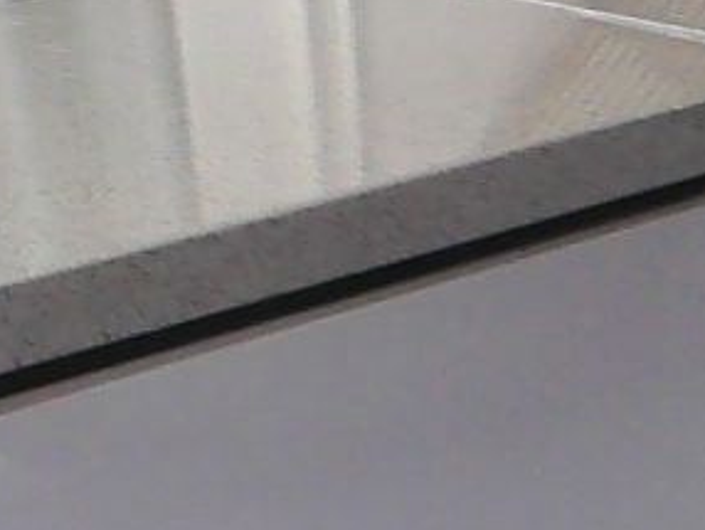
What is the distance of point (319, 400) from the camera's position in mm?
585

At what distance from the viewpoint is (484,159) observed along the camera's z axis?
0.58 metres

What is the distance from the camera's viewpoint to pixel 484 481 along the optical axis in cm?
65.3

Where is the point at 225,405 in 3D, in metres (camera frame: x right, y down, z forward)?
(-0.058, 0.065, 0.561)

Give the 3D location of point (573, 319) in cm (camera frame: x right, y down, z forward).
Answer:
(11.3, 2.9, 65.0)

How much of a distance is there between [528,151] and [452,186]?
0.141 ft

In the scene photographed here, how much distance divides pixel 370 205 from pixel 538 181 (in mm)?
92

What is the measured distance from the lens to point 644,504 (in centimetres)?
71.8

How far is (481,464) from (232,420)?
151mm

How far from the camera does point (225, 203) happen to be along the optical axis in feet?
1.81

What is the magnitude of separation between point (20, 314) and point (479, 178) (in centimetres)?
22.4

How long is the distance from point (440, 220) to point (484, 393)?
0.11 meters

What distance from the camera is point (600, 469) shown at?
69.2 cm

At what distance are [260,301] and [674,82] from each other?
0.839ft

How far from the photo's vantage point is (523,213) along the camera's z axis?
1.982ft

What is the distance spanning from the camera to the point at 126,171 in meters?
0.61

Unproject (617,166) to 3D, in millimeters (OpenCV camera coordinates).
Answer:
(129, -48, 628)

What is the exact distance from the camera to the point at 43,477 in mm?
528
